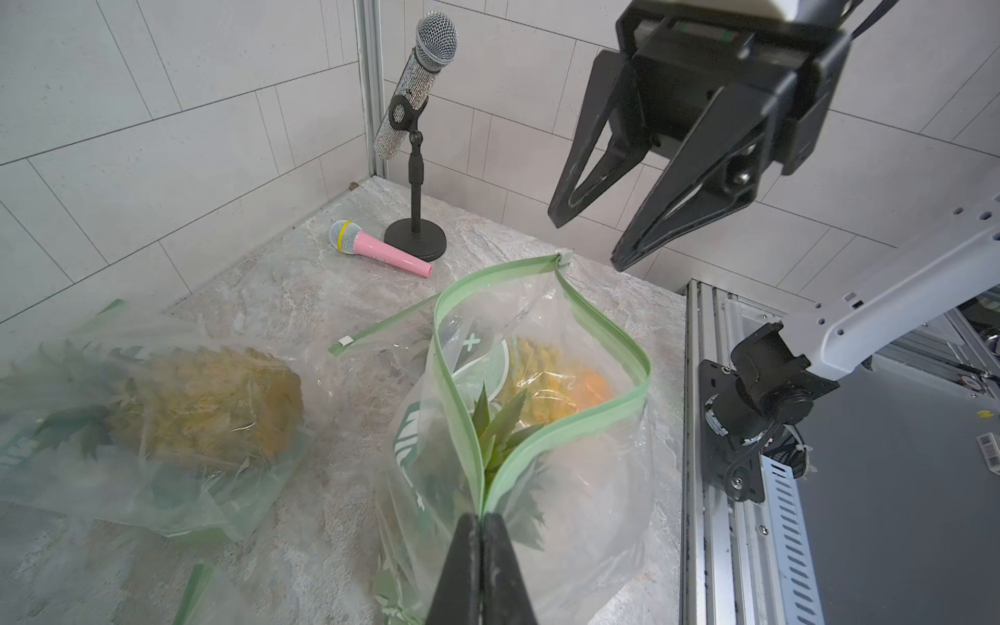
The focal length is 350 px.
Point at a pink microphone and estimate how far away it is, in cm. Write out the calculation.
Position in the image: (349, 237)
Edge pixels: (330, 229), (426, 277)
Size in the image = sqrt((426 - 330)^2 + (277 - 229)^2) = 107 px
Physical size: about 16.8 cm
Distance = focal length * physical size / size in the image = 350 * 16.8 / 107 = 55.0 cm
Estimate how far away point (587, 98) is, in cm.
19.7
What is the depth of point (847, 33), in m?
0.141
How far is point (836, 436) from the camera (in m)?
0.503
